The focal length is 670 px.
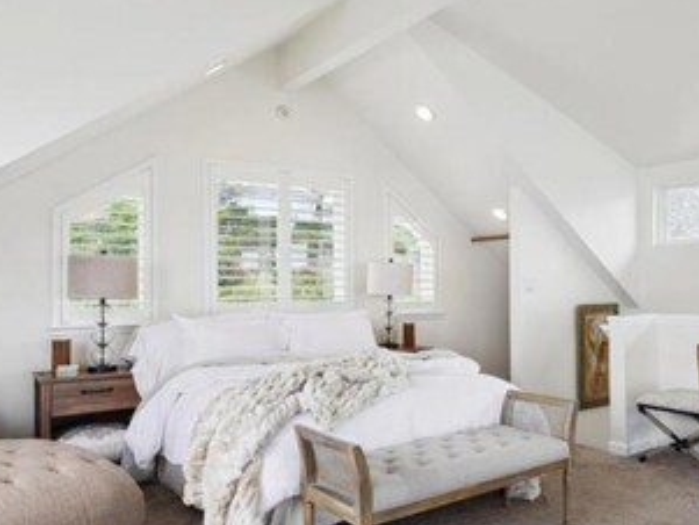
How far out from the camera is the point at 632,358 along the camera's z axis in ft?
14.6

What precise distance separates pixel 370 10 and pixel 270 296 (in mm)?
2491

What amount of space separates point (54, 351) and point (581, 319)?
12.7 ft

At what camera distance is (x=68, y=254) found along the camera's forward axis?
4901 mm

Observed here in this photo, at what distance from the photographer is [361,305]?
6.10 metres

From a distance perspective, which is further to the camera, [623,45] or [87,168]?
[87,168]

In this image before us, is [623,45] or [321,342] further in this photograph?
[321,342]

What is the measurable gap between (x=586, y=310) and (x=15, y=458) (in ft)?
13.6

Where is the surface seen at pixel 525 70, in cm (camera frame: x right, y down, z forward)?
(131, -140, 482)

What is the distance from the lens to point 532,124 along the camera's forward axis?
16.3 ft

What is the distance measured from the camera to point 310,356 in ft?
16.1

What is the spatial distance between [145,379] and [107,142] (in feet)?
5.67

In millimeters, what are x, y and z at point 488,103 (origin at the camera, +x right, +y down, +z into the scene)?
(1032, -1145, 4797)

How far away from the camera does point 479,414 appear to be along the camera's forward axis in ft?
11.6

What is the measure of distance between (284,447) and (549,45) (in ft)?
10.2

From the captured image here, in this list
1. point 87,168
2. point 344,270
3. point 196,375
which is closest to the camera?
point 196,375

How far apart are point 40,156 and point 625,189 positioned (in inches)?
168

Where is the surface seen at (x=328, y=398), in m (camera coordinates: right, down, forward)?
(-0.08, 0.65, 3.19)

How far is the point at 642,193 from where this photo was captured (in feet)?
18.1

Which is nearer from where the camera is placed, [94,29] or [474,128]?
[94,29]

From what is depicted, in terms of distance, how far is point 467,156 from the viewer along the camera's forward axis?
5.51 metres

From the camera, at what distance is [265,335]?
498 cm

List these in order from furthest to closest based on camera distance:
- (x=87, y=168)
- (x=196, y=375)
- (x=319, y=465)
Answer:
(x=87, y=168) → (x=196, y=375) → (x=319, y=465)
